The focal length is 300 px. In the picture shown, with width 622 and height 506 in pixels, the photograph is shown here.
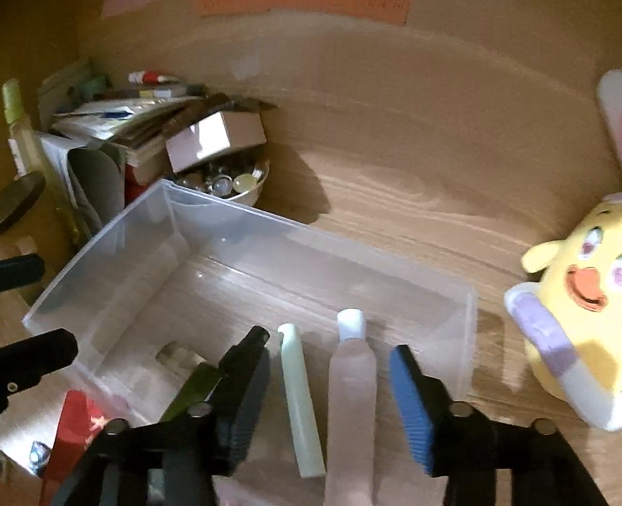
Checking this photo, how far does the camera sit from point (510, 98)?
177 millimetres

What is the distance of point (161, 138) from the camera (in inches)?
9.68

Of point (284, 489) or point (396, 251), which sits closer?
point (284, 489)

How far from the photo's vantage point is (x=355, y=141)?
0.265 metres

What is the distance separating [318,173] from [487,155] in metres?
0.169

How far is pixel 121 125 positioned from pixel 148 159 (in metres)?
0.059

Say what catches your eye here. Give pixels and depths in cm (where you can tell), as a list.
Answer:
- yellow bunny-eared plush [611, 297]
- clear plastic bin [93, 269]
- pale green tube [299, 403]: 16.6 cm
- small glass jar [175, 353]
- dark green bottle [194, 389]: 14.1 cm
- white cap [351, 324]: 20.7 cm

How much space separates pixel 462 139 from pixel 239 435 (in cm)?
26.3

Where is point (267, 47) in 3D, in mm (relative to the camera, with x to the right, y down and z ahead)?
(-43, -194, 228)

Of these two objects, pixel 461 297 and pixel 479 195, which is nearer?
pixel 461 297

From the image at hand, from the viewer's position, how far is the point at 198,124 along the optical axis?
229 millimetres

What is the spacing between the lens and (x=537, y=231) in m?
0.236

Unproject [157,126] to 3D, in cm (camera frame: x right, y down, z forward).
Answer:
(-14.4, -12.1, 23.2)

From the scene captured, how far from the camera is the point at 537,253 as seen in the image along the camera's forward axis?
0.233m

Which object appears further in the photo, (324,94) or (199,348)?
(324,94)

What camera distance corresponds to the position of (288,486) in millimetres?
141

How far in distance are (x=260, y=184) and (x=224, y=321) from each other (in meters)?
0.128

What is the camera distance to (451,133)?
222 millimetres
